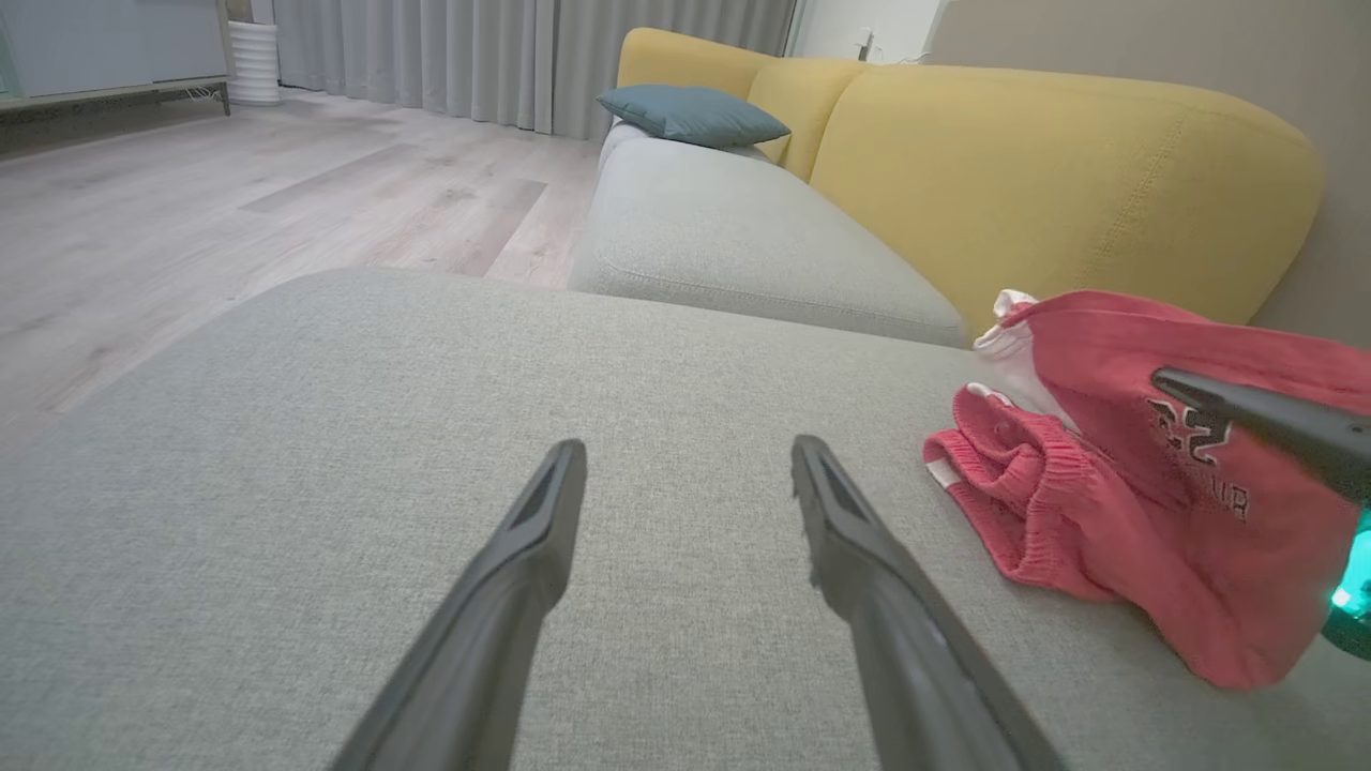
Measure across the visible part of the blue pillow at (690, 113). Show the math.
True span ≈ 64.4 cm
Opposite edges: (599, 97), (790, 132)
Apparent span = √((790 - 599)² + (132 - 97)²) = 194 px
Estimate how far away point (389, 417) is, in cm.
27.1
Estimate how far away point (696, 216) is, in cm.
78.6
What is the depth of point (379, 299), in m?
0.39
